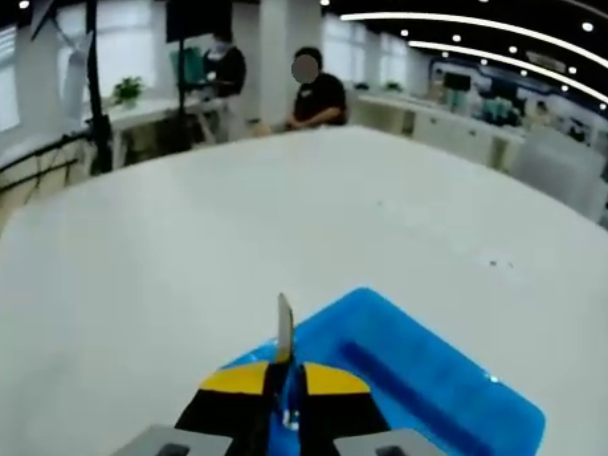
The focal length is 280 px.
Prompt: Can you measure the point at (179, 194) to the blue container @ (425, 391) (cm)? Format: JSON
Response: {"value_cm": 45.0}

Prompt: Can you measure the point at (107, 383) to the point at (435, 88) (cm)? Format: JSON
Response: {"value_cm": 543.5}

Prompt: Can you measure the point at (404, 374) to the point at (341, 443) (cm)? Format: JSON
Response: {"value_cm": 15.1}

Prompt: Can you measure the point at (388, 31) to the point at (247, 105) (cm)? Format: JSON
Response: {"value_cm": 340.6}

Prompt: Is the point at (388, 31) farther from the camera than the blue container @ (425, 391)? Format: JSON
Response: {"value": true}

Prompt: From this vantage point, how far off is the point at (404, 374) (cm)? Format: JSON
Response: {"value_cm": 17.4}

